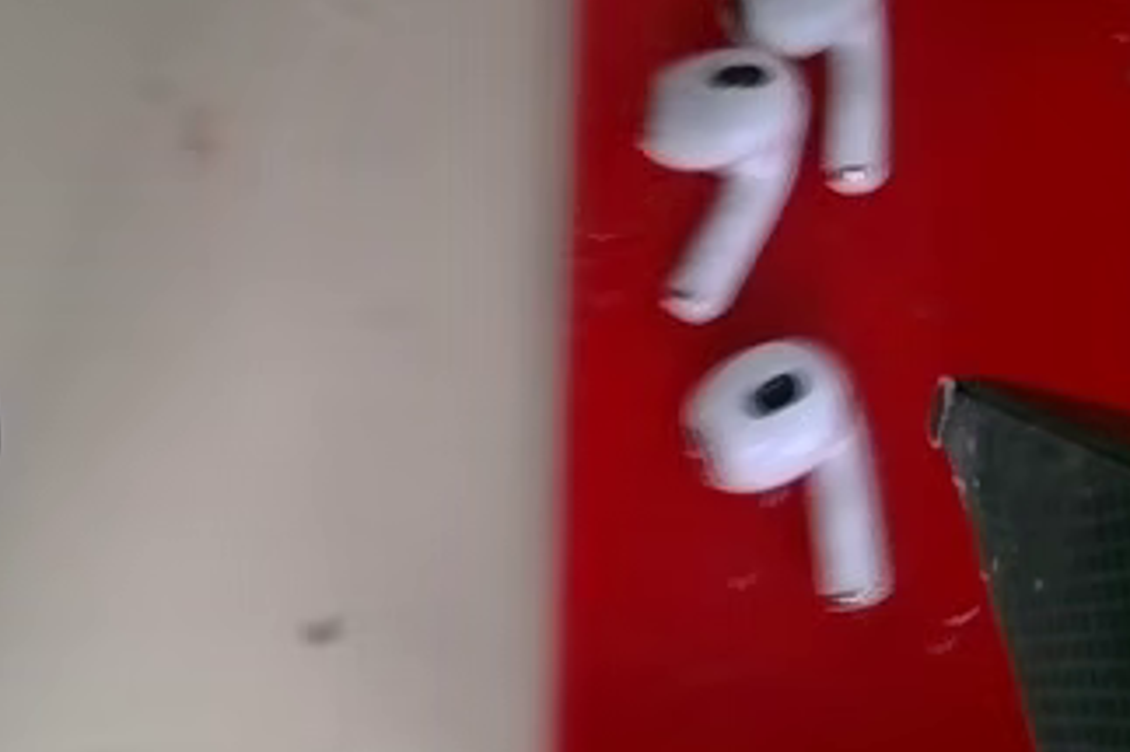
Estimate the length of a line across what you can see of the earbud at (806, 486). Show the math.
Physical span ~ 3.8 cm
Edges: (746, 355), (862, 606)
Span in pixels = sqrt((862 - 746)**2 + (606 - 355)**2) = 277 px
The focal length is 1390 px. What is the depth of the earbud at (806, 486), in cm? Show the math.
Distance = focal length * physical span / span in pixels = 1390 * 3.8 / 277 = 19.1 cm
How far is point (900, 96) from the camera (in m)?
0.208
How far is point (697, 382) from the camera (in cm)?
20.1
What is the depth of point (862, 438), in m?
0.199
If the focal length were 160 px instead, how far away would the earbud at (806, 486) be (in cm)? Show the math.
Distance = focal length * physical span / span in pixels = 160 * 3.8 / 277 = 2.2 cm
